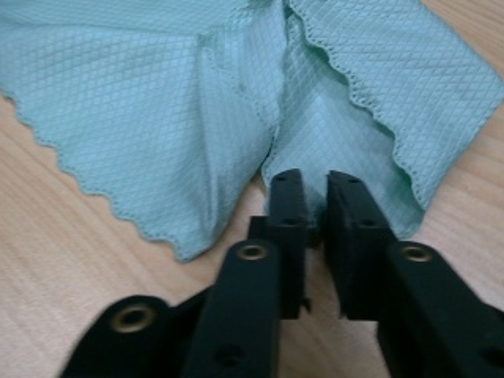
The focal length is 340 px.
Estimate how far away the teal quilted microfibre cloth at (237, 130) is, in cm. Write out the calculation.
Actual size ≈ 15.2 cm
Edge pixels: (33, 130), (478, 130)
Apparent size = 478 − 33 = 445 px
Depth = focal length × actual size ÷ apparent size = 340 × 15.2 ÷ 445 = 11.6 cm
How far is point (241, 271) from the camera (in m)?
0.062
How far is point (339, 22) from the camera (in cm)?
12.9
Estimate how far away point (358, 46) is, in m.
0.122
